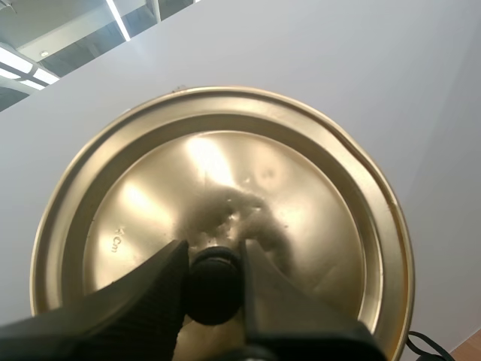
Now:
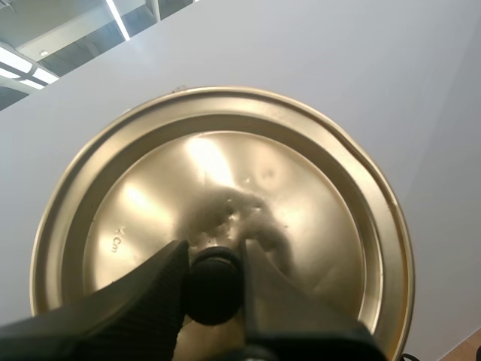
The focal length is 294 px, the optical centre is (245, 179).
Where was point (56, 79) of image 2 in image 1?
[57, 79]
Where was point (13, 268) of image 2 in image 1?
[13, 269]
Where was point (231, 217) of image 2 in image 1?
[231, 217]
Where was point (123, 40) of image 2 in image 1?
[124, 41]
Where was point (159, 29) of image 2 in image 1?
[160, 29]
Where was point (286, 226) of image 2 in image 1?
[286, 226]
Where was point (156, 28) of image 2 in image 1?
[157, 28]
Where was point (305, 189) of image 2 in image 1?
[305, 190]
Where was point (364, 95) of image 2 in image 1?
[364, 96]
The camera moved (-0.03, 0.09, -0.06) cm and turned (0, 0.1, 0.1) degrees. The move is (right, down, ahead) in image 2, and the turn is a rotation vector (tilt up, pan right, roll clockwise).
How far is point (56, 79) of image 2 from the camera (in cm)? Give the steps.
Same point in image 1: (57, 79)
Lens distortion: small
With the camera's turn undone = (57, 79) rotated by (0, -0.1, -0.1) degrees = (56, 79)
Shift in x = 56 - 56 = 0 px, too small to triangulate
Estimated depth ≈ 35.7 cm
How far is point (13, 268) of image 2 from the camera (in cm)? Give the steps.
Same point in image 1: (13, 269)
Lens distortion: small
With the camera's turn undone = (13, 269) rotated by (0, -0.1, -0.1) degrees = (12, 270)
Shift in y = 270 - 268 = 2 px, too small to triangulate
Estimated depth ≈ 37.0 cm
